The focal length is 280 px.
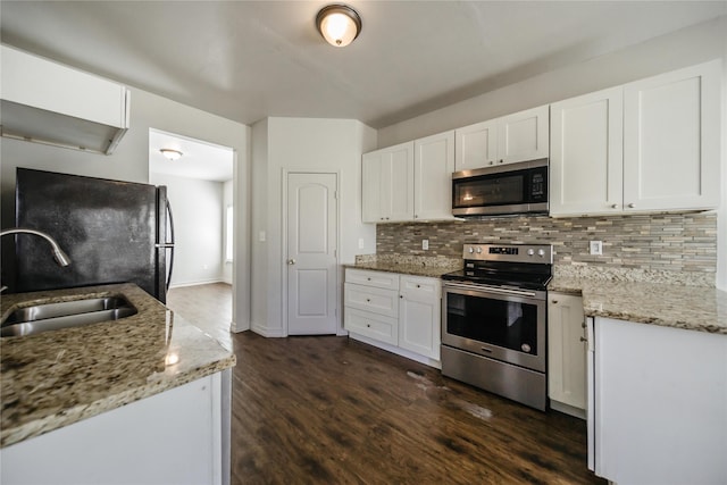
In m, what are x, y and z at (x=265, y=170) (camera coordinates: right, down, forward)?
(-1.19, -0.87, 3.37)

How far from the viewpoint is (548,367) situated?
74.4 inches

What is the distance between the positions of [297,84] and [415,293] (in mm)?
2218

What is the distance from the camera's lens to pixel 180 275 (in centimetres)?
647

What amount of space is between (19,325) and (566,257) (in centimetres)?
325

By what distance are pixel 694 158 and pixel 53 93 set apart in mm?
3398

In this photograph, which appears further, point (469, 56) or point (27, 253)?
point (469, 56)

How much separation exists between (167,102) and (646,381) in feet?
13.5

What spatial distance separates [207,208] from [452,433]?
718 cm

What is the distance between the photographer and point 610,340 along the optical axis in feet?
4.20

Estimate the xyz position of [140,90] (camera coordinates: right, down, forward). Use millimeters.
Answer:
(-2101, -1433, 2621)

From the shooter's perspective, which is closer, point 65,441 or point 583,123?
point 65,441

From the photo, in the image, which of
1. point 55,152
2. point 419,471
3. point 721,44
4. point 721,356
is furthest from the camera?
point 55,152

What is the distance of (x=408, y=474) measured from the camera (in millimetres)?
1420

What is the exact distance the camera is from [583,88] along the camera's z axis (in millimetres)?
2207

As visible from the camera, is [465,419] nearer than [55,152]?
Yes

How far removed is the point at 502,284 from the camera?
80.4 inches

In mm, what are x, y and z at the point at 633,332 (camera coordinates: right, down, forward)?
(1194, 397, 1232)

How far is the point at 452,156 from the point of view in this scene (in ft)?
8.49

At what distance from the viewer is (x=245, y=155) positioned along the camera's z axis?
356 centimetres

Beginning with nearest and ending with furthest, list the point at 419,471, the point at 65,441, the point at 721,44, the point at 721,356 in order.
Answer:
the point at 65,441 → the point at 721,356 → the point at 419,471 → the point at 721,44

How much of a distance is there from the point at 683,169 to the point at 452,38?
164cm

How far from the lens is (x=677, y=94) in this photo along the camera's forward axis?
5.39ft
